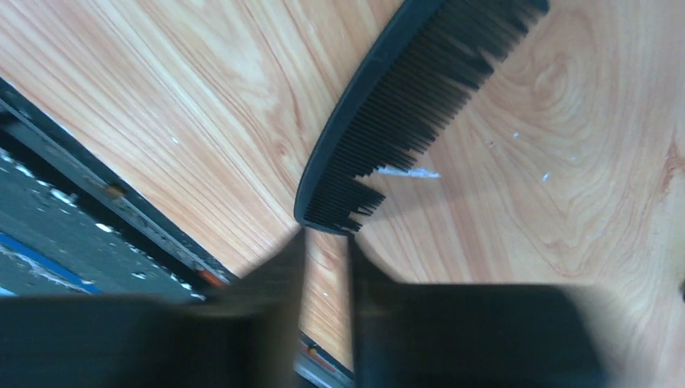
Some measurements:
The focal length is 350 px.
Input: How far off is the surface at (39, 217) from the surface at (429, 68)?
[A] 10.8 cm [B] 20.0 cm [C] 36.9 cm
Output: [B] 20.0 cm
Input: How far off is the surface at (88, 246) from the surface at (94, 168)?
[A] 13.4 cm [B] 5.7 cm [C] 3.7 cm [D] 8.7 cm
Output: [B] 5.7 cm
Input: How far off is the surface at (185, 191) from the surface at (206, 215)?
Output: 1.6 cm
Input: What is the distance between the camera and the surface at (39, 217)?
[A] 8.2 cm [B] 17.5 cm [C] 12.0 cm [D] 25.6 cm
Output: [B] 17.5 cm
Input: Let me know the depth of the surface at (199, 32).
[A] 10.4 cm [B] 5.0 cm
Output: [A] 10.4 cm
Input: the depth at the surface at (206, 215)?
[A] 9.7 cm [B] 5.7 cm [C] 16.2 cm
Output: [C] 16.2 cm
